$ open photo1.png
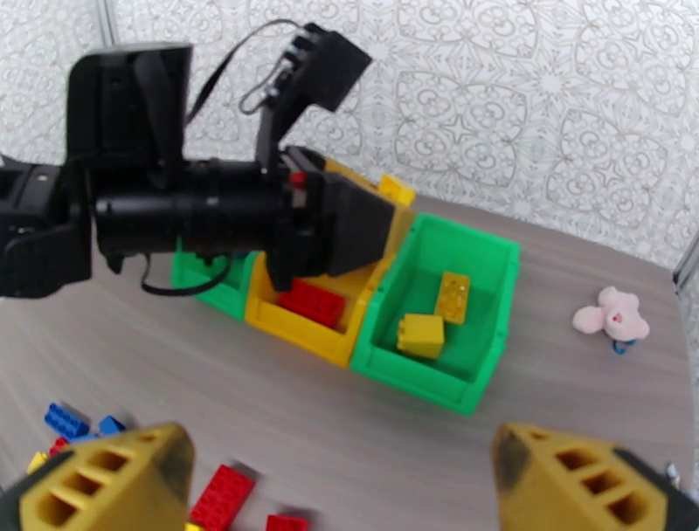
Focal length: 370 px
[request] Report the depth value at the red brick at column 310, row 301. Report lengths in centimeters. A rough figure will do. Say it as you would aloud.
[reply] thirty-nine centimetres
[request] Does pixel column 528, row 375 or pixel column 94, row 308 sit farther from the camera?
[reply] pixel column 94, row 308
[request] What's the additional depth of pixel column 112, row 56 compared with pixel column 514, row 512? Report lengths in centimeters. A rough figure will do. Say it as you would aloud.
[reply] four centimetres
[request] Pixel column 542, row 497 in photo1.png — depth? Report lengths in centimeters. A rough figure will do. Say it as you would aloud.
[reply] six centimetres
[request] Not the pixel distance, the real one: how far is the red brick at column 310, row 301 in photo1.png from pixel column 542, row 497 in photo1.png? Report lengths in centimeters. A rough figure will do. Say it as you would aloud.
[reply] thirty-four centimetres
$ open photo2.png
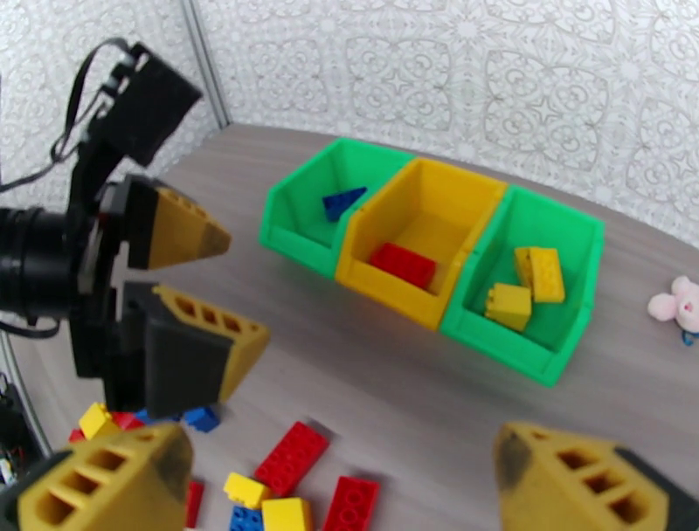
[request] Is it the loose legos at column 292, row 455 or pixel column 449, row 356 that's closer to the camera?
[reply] the loose legos at column 292, row 455
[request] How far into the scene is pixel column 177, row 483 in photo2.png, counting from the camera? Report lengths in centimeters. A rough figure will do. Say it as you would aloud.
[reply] eight centimetres
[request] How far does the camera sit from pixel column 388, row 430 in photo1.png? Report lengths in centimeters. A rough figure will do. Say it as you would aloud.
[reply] thirty-one centimetres
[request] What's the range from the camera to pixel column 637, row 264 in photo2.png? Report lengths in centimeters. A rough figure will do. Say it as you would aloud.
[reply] thirty-six centimetres
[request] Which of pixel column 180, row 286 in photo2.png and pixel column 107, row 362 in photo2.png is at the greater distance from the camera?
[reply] pixel column 180, row 286 in photo2.png
